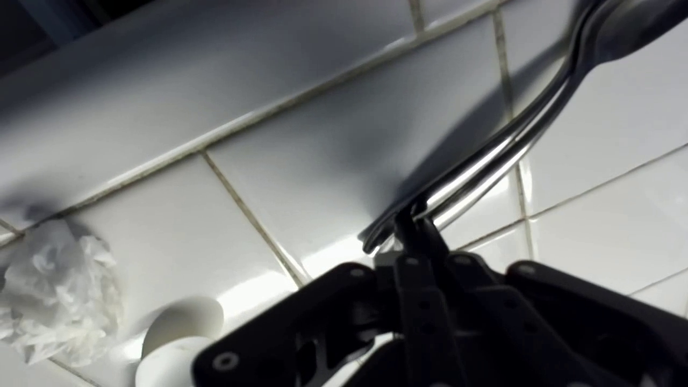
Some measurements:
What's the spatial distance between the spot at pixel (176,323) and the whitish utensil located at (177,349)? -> 1.2 cm
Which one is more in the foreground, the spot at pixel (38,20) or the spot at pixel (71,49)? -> The spot at pixel (71,49)
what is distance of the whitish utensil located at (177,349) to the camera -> 18.0 cm
